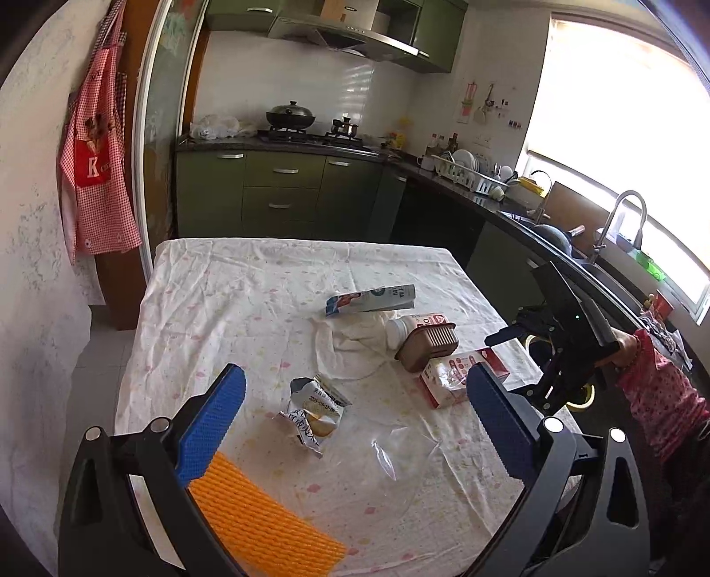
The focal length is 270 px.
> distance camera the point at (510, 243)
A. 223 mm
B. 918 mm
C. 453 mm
B.
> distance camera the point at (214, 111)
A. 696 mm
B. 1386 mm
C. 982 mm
B.
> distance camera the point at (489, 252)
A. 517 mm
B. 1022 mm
B.
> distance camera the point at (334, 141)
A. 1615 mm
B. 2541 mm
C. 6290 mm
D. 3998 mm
A.
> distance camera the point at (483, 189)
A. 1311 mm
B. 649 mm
A.
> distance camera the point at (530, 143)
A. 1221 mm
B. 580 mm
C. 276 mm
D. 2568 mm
A.
